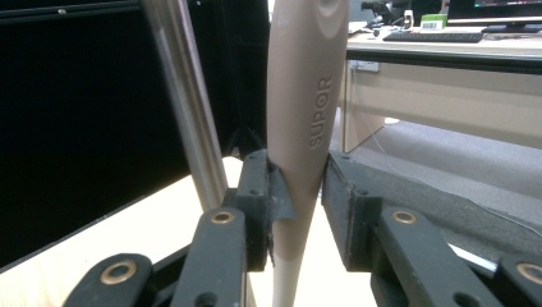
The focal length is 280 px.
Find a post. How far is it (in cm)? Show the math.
Location: (185, 96)
Edges: (173, 106), (207, 96)
Apparent span = √((207 − 173)² + (106 − 96)²) = 35 px
Actual span ≈ 1.8 cm
Distance from the camera = focal length × actual span ÷ apparent span = 280 × 1.8 ÷ 35 = 14.4 cm
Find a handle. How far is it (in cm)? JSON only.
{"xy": [307, 115], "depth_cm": 8.5}
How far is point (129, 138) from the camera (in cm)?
114.7
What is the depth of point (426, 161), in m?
1.878
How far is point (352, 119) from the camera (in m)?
1.937
